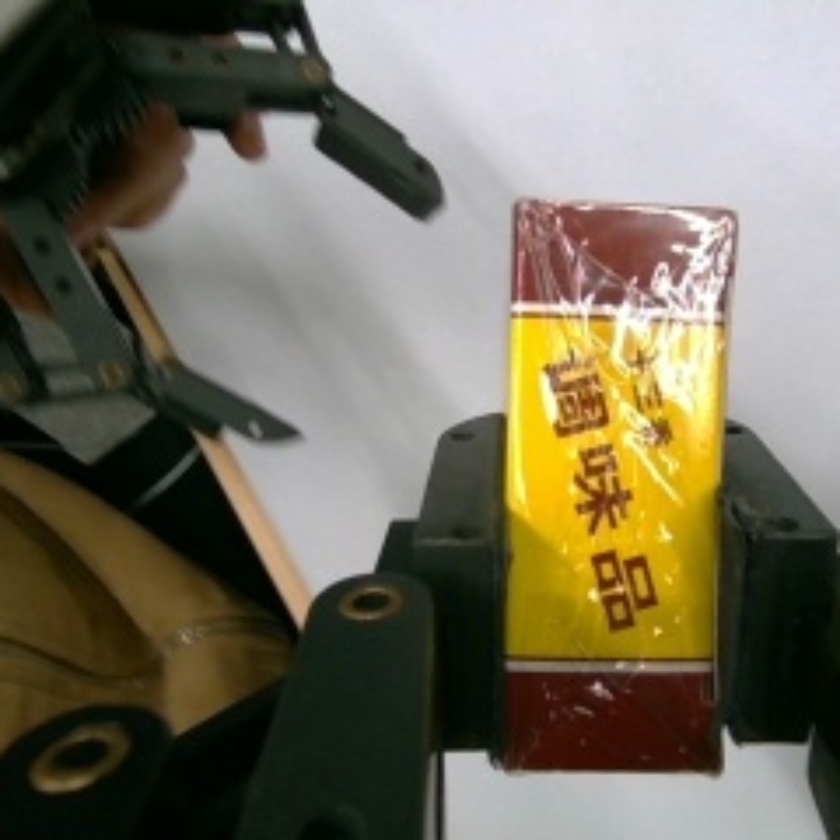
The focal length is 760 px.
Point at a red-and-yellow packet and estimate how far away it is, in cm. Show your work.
Location: (624, 267)
Endpoints: (608, 767), (624, 207)
Span in pixels = √((624 − 608)² + (767 − 207)²) = 560 px
Real span ≈ 6.1 cm
Depth = focal length × real span / span in pixels = 760 × 6.1 / 560 = 8.3 cm
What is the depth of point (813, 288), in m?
0.297
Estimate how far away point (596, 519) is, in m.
0.084
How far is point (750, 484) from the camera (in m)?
0.084
